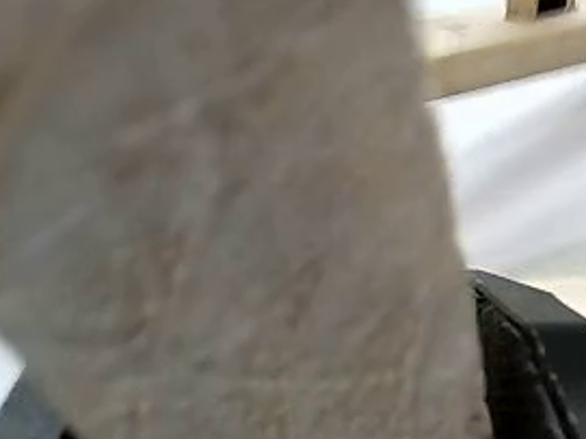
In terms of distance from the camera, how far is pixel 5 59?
2.67 inches

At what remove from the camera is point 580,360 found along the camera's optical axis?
6.2cm

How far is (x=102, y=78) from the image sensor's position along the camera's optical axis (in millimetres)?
67

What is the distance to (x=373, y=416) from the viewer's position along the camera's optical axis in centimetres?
6.0

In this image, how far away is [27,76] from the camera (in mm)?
68

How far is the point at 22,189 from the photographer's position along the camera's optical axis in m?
0.069

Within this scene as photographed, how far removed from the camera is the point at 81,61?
0.067 m

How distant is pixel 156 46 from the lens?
0.220 feet

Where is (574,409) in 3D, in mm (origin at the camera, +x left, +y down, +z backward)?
(-25, 17, -58)

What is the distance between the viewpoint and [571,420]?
0.187 feet
